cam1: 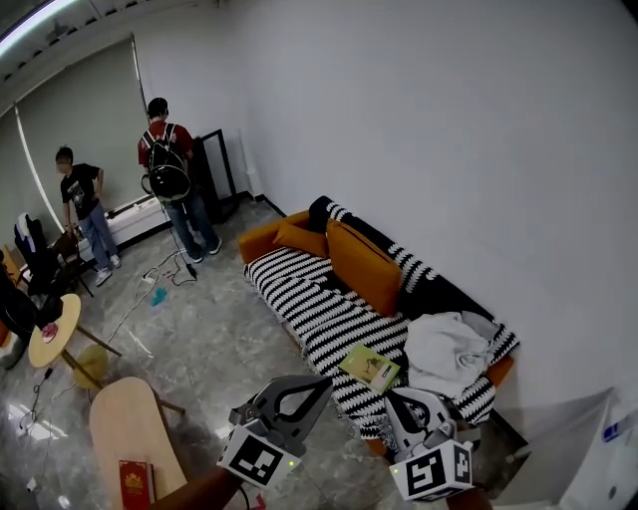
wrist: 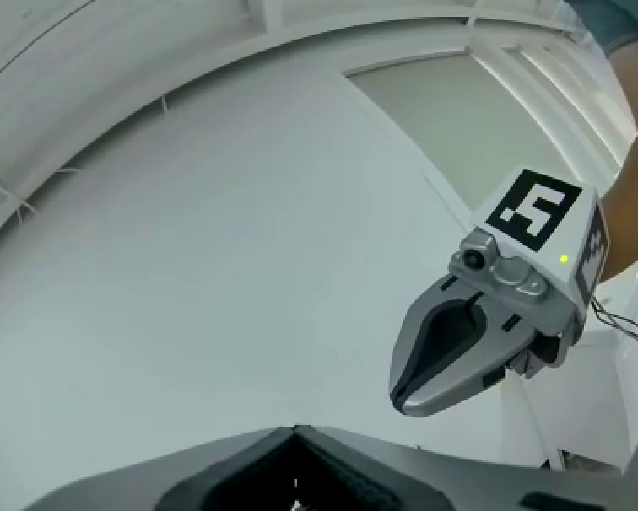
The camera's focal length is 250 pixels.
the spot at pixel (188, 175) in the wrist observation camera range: 108 cm
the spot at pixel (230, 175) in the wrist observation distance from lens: 108 cm
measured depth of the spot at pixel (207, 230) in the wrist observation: 99 cm
